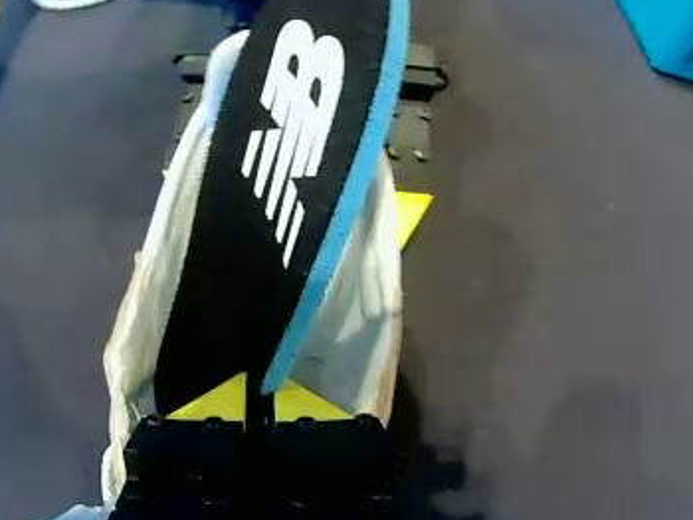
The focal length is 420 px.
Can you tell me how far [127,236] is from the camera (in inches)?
8.64

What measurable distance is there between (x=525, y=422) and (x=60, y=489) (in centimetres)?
26.7

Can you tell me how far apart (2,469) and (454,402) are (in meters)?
0.28

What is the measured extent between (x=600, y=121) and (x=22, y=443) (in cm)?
43.4

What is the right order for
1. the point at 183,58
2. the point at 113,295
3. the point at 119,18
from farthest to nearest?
the point at 119,18
the point at 113,295
the point at 183,58

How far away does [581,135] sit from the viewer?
234mm

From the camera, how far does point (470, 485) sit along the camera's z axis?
7.36 inches

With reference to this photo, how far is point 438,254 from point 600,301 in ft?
0.34

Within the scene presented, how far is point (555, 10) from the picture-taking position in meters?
0.26

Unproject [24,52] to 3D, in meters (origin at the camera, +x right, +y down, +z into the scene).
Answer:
(-0.290, -0.192, 0.263)

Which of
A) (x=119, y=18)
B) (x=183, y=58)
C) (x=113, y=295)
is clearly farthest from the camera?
(x=119, y=18)

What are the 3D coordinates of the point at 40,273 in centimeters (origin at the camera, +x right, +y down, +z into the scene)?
(-19.2, 1.3, 21.3)

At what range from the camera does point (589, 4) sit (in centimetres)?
26.7

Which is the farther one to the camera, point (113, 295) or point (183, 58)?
point (113, 295)

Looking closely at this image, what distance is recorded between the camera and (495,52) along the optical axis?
0.820 feet

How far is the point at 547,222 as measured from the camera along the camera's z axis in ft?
0.72

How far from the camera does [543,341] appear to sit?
205 mm

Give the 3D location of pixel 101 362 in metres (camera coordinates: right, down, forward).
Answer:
(-0.134, 0.062, 0.201)

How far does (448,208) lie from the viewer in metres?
0.22

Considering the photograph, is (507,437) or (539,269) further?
(539,269)

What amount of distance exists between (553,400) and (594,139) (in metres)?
0.16

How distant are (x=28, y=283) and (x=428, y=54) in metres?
0.27
